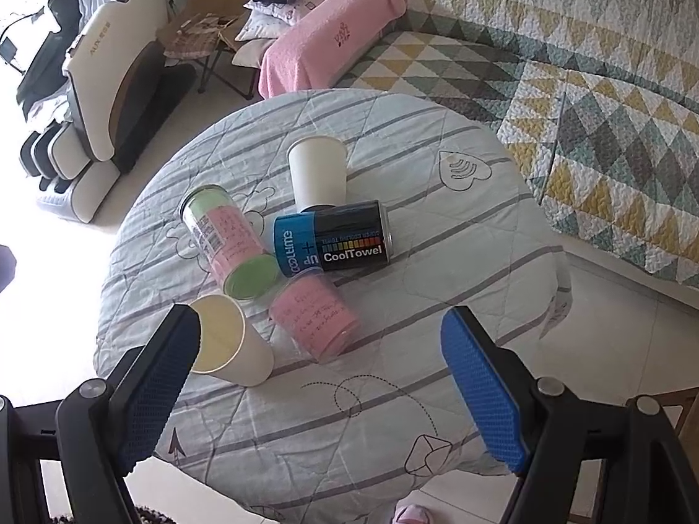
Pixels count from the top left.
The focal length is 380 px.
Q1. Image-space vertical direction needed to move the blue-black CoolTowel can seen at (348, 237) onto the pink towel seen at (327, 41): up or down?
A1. up

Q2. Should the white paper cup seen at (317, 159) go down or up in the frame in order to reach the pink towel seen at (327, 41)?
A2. up

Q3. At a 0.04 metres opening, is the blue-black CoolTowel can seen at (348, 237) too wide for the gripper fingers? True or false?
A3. true

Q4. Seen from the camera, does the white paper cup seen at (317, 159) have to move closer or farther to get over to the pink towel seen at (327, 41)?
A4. farther

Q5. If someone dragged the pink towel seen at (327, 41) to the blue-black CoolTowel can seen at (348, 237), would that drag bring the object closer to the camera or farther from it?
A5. closer

